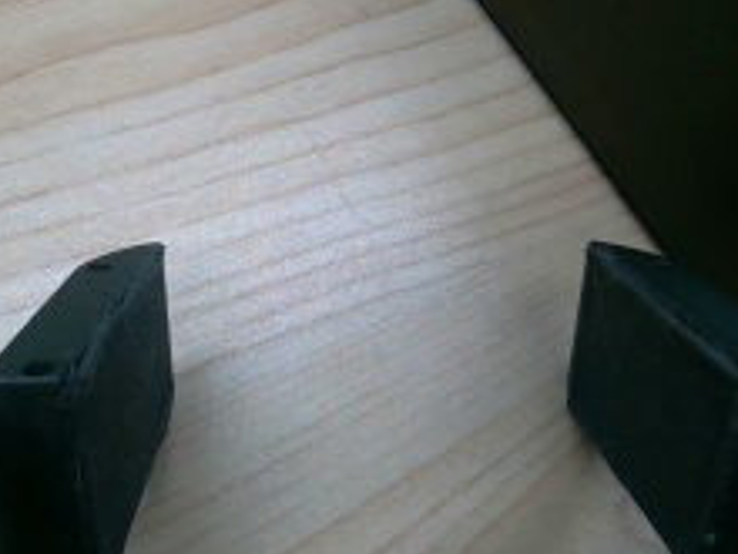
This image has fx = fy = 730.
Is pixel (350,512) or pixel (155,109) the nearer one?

Pixel (350,512)

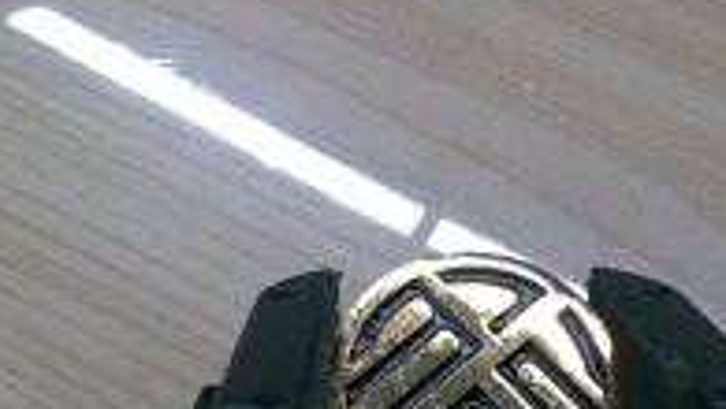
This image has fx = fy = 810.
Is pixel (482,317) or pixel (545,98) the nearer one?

Pixel (482,317)

